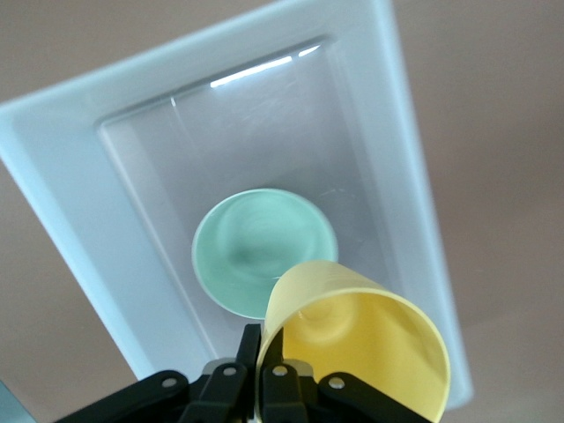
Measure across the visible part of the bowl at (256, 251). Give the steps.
Actual size ≈ 13.2 cm
Edges: (204, 290), (313, 203)
Size in the image = sqrt((313 - 204)^2 + (290 - 203)^2) = 139 px
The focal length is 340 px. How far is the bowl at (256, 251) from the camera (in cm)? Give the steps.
Depth = focal length * actual size / size in the image = 340 * 13.2 / 139 = 32.3 cm
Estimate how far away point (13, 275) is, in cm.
34.1
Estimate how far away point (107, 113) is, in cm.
29.3
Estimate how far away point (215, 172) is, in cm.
31.4
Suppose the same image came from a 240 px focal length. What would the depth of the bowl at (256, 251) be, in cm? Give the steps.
Depth = focal length * actual size / size in the image = 240 * 13.2 / 139 = 22.8 cm
